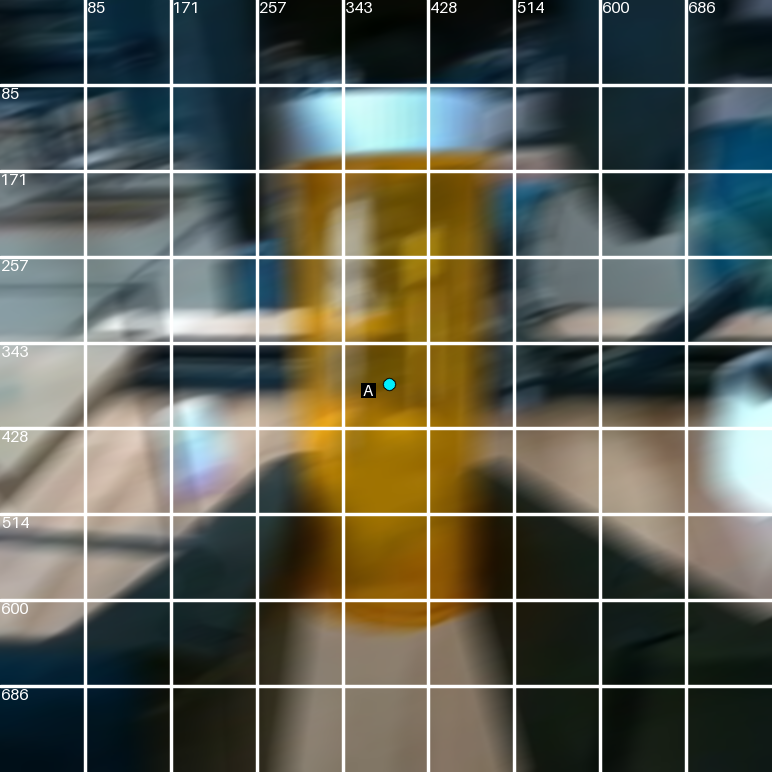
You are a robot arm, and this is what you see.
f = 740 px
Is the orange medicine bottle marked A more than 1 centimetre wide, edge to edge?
yes
